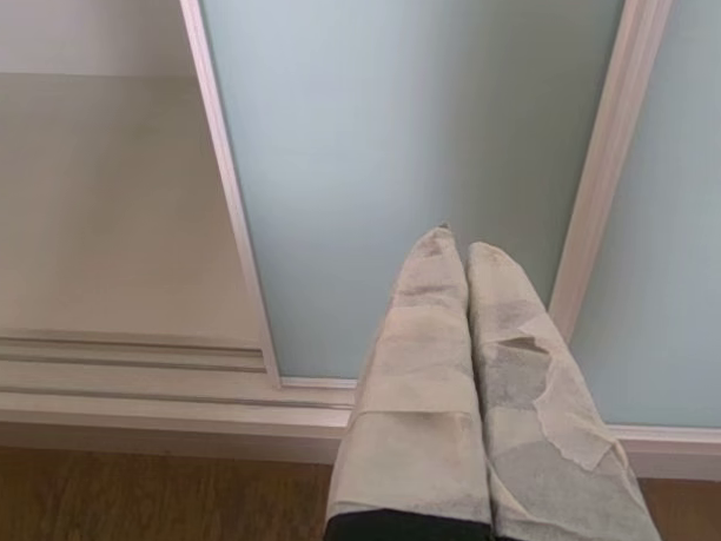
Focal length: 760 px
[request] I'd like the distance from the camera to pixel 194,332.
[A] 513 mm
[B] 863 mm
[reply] [B] 863 mm
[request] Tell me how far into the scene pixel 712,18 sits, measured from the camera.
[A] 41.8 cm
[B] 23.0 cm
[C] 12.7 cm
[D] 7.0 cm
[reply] [A] 41.8 cm
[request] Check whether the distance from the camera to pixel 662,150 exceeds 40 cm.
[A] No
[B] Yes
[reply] [B] Yes
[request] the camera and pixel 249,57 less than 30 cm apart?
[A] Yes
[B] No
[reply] [B] No
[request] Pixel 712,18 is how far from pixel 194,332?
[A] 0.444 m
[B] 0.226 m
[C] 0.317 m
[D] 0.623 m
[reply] [D] 0.623 m
